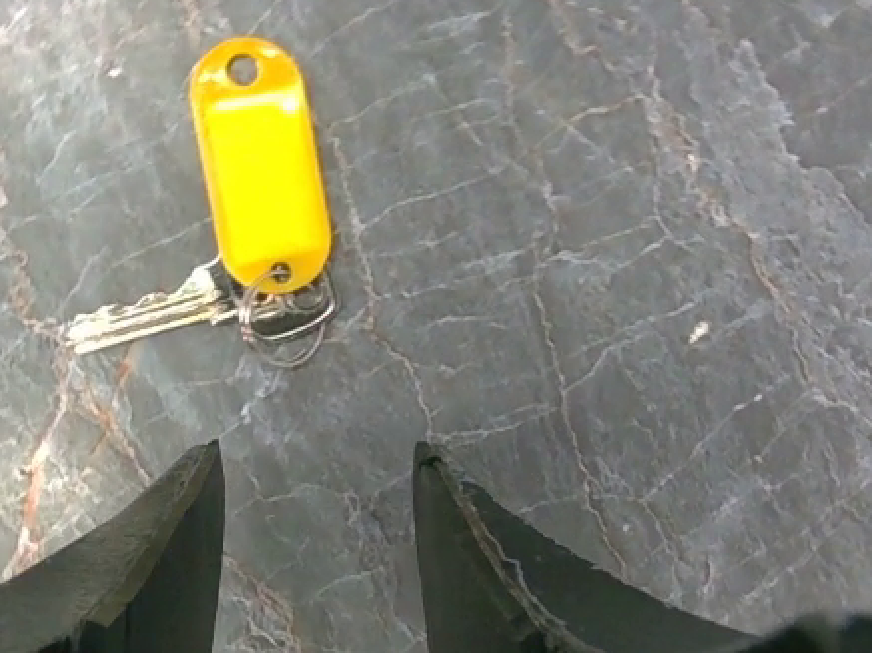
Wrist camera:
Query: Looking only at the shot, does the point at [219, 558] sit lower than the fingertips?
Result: yes
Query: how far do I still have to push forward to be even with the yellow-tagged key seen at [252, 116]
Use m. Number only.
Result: 0.057
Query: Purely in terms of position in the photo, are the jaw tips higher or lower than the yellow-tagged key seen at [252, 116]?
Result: lower
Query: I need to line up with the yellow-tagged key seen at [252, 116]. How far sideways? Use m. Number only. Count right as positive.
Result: -0.012
